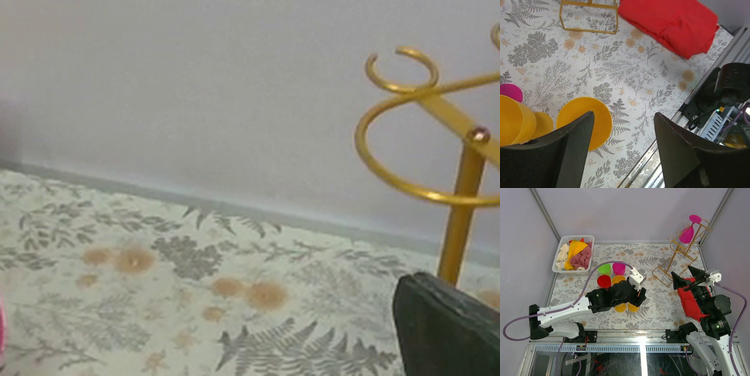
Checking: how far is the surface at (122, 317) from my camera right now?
about 709 millimetres

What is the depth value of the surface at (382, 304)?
about 723 millimetres

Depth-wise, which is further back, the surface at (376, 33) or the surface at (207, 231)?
the surface at (207, 231)

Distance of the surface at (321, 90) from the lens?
about 762 millimetres

